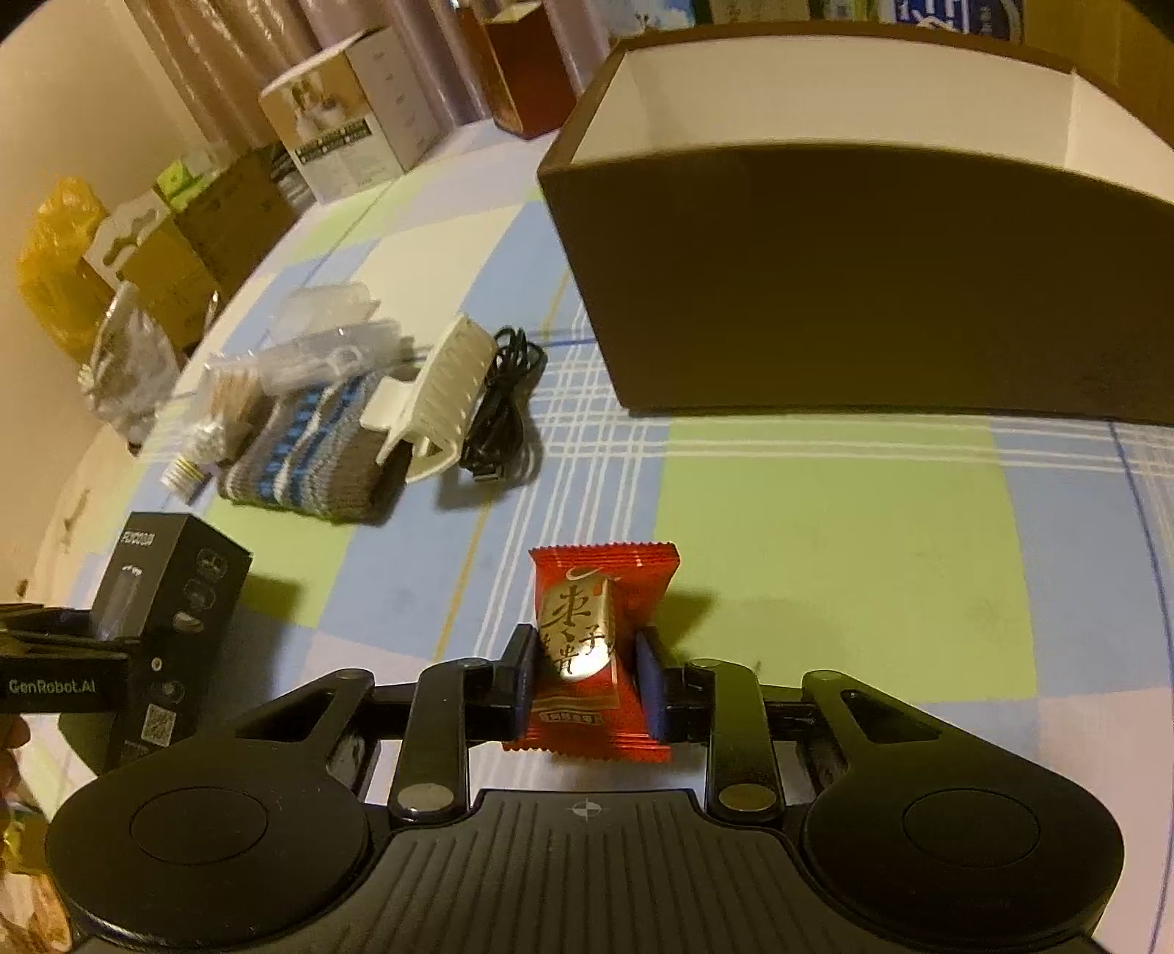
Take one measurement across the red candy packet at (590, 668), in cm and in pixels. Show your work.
Actual span ≈ 5.7 cm
Endpoints: (586, 757), (596, 545)
Apparent span = sqrt((596 - 586)^2 + (757 - 545)^2) = 212 px
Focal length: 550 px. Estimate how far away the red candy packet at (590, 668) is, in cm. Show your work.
Distance from the camera = focal length * actual span / apparent span = 550 * 5.7 / 212 = 14.8 cm
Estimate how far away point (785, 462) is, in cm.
21.2
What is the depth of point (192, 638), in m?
0.19
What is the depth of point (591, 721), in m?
0.13
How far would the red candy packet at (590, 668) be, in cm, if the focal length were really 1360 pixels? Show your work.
Distance from the camera = focal length * actual span / apparent span = 1360 * 5.7 / 212 = 36.6 cm
